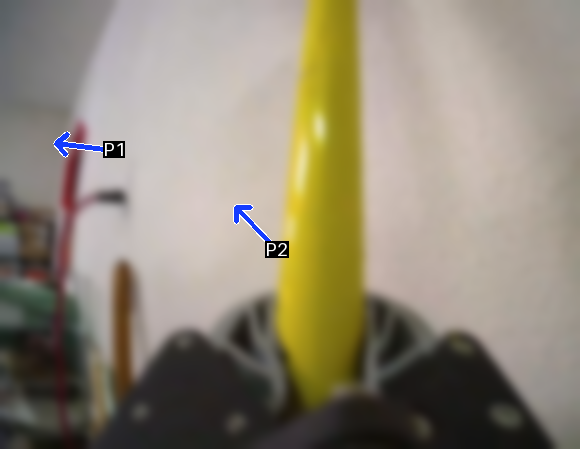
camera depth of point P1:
316 cm.
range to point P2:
33 cm.
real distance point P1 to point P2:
400 cm.
